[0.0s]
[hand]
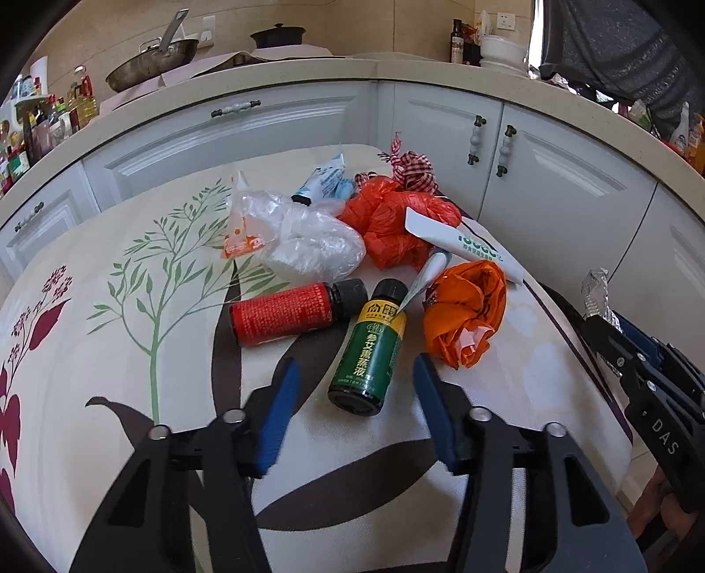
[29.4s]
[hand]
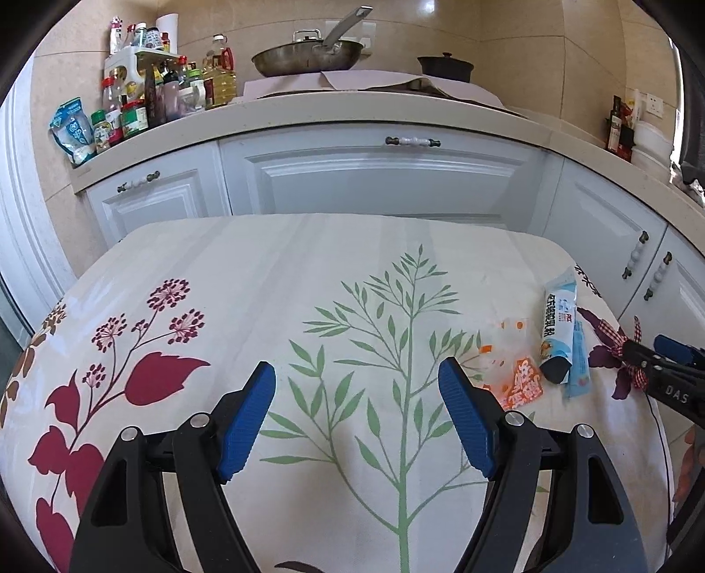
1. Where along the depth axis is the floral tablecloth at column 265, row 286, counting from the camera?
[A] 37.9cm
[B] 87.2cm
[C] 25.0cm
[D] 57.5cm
C
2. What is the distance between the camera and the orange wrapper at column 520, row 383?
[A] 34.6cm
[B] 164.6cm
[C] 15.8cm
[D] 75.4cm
C
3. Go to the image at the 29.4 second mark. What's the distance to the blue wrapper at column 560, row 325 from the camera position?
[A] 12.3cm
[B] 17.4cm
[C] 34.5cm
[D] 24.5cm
B
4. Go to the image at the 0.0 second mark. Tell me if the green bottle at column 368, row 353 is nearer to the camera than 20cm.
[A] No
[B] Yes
B
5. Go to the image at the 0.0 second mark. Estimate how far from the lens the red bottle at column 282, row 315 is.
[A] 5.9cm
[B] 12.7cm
B
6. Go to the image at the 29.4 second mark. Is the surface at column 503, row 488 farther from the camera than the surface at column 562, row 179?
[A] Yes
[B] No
B
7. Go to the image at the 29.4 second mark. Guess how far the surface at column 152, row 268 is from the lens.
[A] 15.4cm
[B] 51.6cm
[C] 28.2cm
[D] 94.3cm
C
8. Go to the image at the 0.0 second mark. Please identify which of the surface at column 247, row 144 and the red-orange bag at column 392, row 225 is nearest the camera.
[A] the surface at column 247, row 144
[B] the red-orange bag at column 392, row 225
B
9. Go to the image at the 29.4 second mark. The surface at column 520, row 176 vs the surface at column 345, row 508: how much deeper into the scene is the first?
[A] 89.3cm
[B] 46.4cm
B
